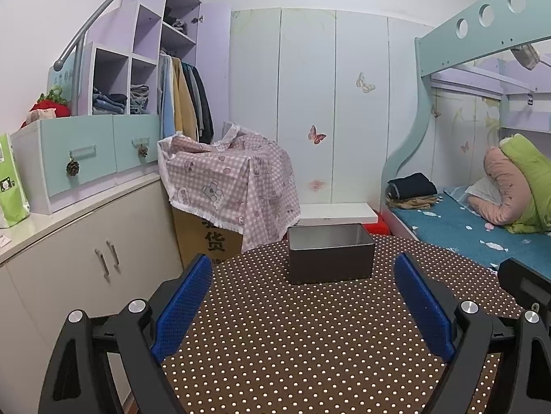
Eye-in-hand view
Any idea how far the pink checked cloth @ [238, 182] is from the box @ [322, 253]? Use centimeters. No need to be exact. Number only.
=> 70
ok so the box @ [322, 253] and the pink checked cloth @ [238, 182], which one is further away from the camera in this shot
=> pink checked cloth
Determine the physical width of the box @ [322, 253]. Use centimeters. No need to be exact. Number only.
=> 14
